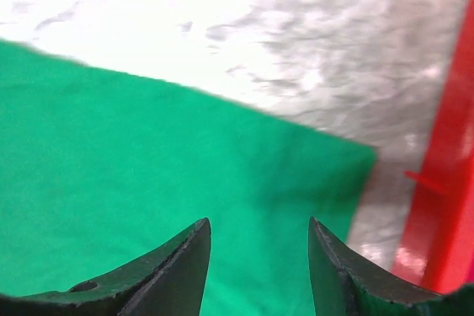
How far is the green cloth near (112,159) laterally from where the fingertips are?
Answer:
0.091m left
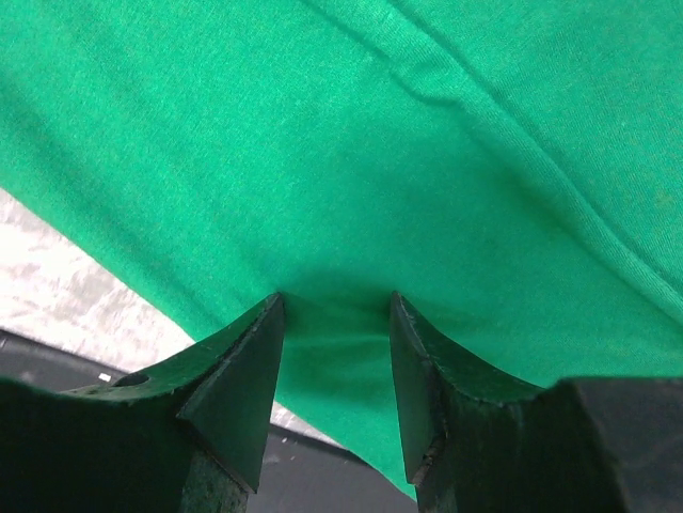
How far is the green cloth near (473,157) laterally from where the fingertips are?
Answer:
0.044m right
